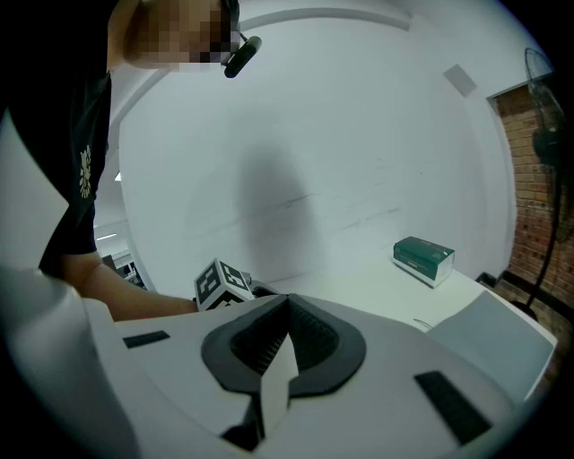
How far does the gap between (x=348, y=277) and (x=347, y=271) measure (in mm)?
39

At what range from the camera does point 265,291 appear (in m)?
0.306

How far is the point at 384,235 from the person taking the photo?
479 millimetres

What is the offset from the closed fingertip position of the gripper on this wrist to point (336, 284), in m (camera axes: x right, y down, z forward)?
(0.162, 0.129, 0.296)

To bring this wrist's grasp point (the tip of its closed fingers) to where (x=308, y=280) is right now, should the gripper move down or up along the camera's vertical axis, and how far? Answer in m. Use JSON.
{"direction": "down", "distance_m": 0.141}

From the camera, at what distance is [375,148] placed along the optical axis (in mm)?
424

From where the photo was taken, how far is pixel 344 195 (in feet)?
1.531

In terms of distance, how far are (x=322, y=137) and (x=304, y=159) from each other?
108 mm

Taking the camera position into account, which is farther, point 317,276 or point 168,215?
point 168,215

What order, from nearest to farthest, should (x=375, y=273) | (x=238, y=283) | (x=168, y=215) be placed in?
(x=238, y=283) < (x=375, y=273) < (x=168, y=215)

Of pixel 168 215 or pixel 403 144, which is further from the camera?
pixel 168 215

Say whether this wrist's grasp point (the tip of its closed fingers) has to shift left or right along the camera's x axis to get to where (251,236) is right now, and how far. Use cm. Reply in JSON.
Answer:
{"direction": "left", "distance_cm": 13.8}

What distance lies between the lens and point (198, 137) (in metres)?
0.456

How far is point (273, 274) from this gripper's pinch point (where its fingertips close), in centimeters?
46.2

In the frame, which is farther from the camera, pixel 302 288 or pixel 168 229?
pixel 168 229

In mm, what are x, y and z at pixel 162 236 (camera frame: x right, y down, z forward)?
(-658, 43, 560)

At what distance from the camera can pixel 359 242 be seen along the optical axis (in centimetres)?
49.2

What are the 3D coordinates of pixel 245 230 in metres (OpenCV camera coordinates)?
(-0.170, 0.011, 0.519)

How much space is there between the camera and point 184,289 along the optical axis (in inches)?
24.05

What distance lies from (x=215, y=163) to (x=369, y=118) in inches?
25.35

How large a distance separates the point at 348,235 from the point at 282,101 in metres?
0.583

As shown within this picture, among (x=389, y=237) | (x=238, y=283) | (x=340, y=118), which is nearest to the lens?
(x=238, y=283)

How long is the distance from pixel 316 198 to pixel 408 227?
0.424 m

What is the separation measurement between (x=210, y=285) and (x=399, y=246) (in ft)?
1.561

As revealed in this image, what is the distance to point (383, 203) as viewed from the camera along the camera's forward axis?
0.460 metres

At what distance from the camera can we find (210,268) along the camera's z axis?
0.680 ft

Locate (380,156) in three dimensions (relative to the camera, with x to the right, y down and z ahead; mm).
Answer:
(357, -277, 428)
